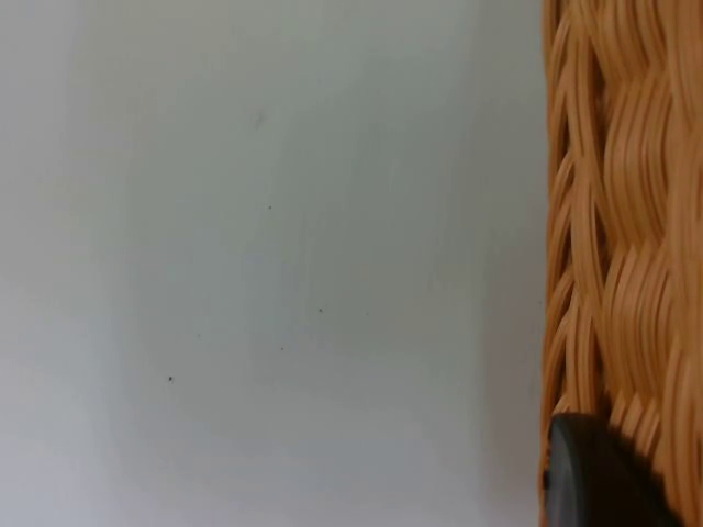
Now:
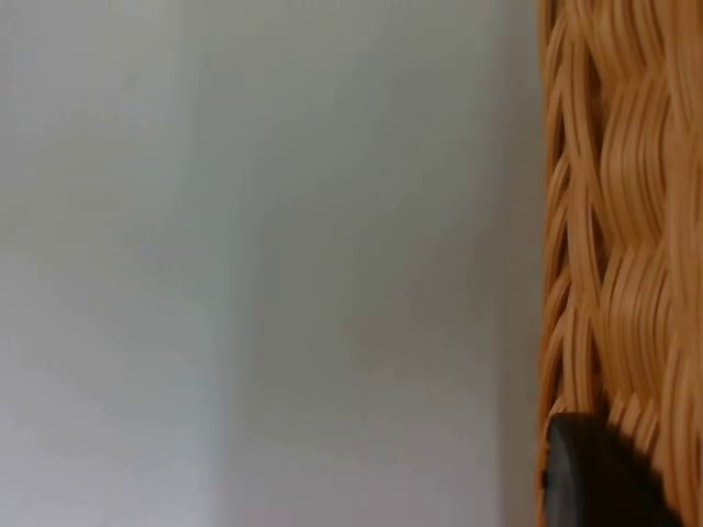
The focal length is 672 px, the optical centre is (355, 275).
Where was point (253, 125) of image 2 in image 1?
[360, 98]
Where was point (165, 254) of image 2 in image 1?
[292, 200]
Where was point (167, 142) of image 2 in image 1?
[294, 110]
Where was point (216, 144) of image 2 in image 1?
[332, 113]
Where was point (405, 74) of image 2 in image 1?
[481, 58]
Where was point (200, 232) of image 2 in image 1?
[319, 184]
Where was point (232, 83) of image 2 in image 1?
[345, 64]
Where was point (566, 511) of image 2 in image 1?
on the gripper
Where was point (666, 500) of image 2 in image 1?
on the gripper
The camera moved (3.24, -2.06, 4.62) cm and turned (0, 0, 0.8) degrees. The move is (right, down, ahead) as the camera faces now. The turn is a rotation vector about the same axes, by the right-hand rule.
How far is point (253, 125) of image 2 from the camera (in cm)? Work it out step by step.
Same point in image 1: (360, 98)
Lens distortion: small
Corrected for the turn = (360, 98) rotated by (0, 0, -0.8) degrees = (358, 98)
Shift in x = 358 - 253 = 105 px
Pixels from centre = 358 - 355 = 3 px
Depth = (focal length × move right - pixels from centre × move ahead) / shift = (672 × 3.24 - 3 × 4.62) / 105 = (2177.28 - 13.86) / 105 = 2163.42 / 105 = 20.6 cm
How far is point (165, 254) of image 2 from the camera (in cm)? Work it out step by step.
Same point in image 1: (292, 200)
Lens distortion: small
Corrected for the turn = (292, 200) rotated by (0, 0, -0.8) degrees = (291, 201)
Shift in x = 291 - 165 = 126 px
Pixels from centre = 291 - 355 = -64 px
Depth = (focal length × move right - pixels from centre × move ahead) / shift = (672 × 3.24 - (-64) × 4.62) / 126 = (2177.28 - (-295.68)) / 126 = 2472.96 / 126 = 19.6 cm
